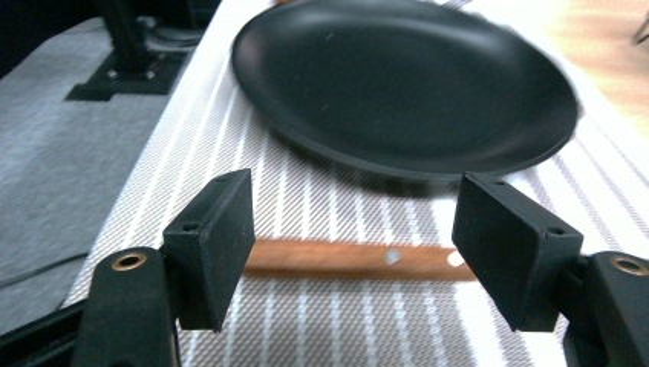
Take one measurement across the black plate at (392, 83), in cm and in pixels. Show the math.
Actual size ≈ 19.6 cm
Opposite edges: (244, 90), (570, 90)
Apparent size = 570 - 244 = 326 px
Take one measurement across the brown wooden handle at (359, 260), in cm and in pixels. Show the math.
Actual size ≈ 1.3 cm
Opposite edges: (359, 277), (360, 245)
Apparent size = √((360 - 359)² + (277 - 245)²) = 32 px
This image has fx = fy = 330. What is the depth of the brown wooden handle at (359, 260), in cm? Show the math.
Depth = focal length × actual size / apparent size = 330 × 1.3 / 32 = 13.4 cm
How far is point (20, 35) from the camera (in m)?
1.23
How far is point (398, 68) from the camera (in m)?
0.25
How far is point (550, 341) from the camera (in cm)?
12.4
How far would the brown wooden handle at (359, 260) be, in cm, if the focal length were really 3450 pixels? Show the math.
Depth = focal length × actual size / apparent size = 3450 × 1.3 / 32 = 140.2 cm
